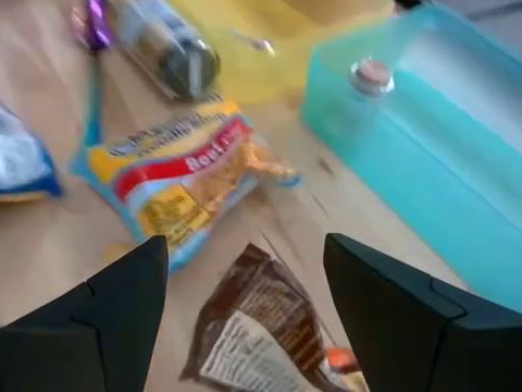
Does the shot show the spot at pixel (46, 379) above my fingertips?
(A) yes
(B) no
B
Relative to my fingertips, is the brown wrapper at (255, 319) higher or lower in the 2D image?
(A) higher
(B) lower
B
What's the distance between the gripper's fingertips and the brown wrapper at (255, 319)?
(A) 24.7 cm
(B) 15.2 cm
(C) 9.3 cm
C
